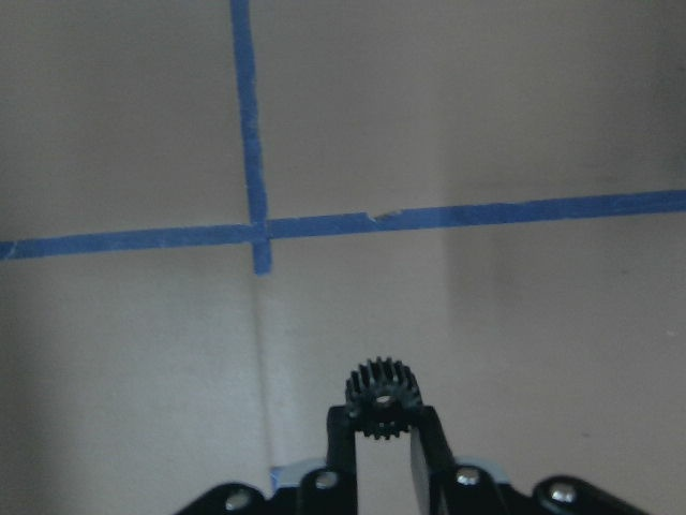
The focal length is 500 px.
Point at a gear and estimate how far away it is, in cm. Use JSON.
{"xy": [382, 391], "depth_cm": 14.9}
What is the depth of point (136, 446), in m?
0.272
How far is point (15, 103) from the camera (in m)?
0.261
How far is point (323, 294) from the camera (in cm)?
25.1
